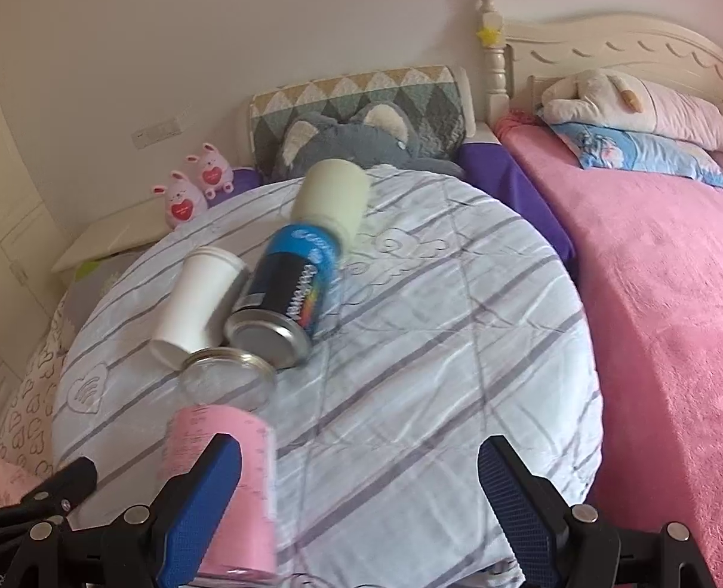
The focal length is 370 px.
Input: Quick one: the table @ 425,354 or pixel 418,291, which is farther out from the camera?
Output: pixel 418,291
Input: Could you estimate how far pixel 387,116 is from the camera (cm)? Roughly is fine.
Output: 95
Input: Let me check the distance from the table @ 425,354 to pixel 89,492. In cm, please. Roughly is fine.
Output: 22
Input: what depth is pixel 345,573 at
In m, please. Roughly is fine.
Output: 0.15
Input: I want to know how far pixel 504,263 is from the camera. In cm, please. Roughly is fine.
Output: 32
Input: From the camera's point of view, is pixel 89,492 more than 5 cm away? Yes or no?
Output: Yes
